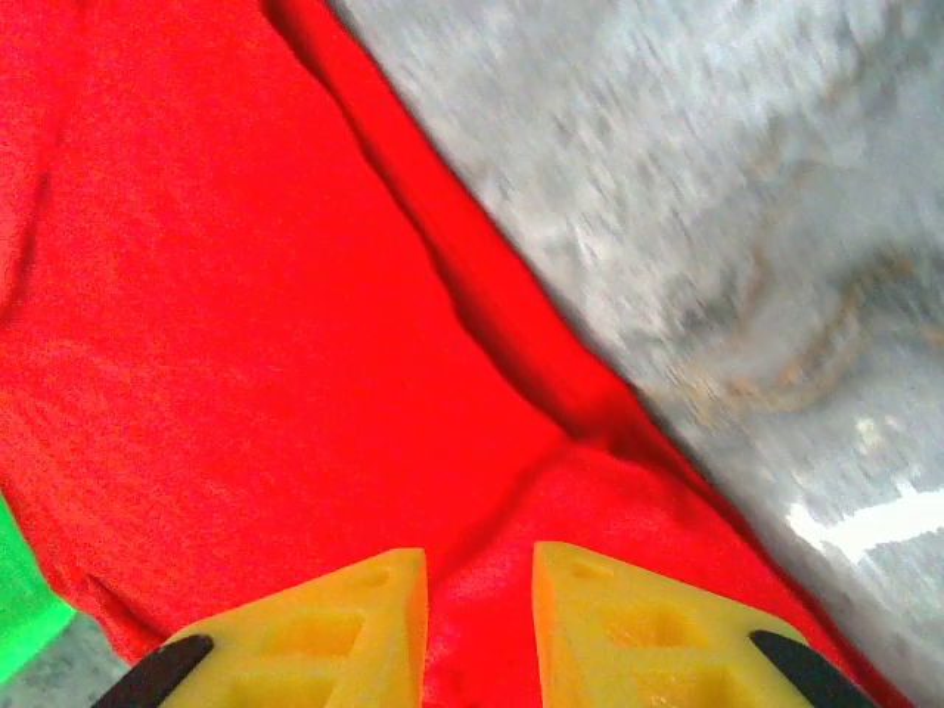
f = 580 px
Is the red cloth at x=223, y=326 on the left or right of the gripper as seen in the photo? left
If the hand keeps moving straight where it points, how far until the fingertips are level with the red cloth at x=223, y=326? 12.4 centimetres
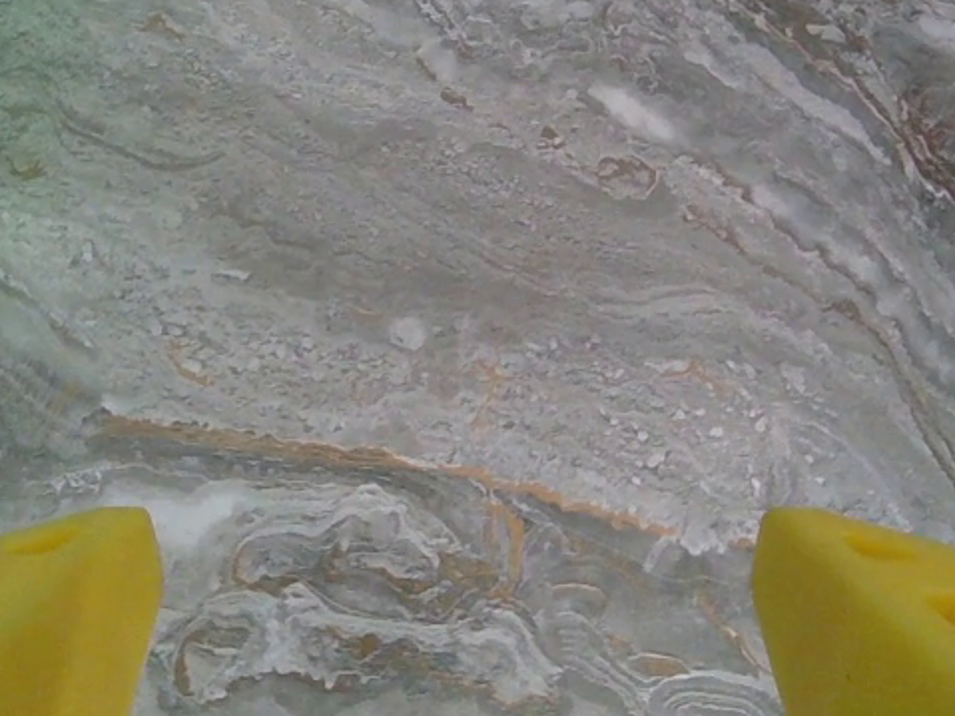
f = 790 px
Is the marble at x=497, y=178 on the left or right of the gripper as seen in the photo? right
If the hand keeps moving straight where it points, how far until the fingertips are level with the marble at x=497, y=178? 17.1 centimetres
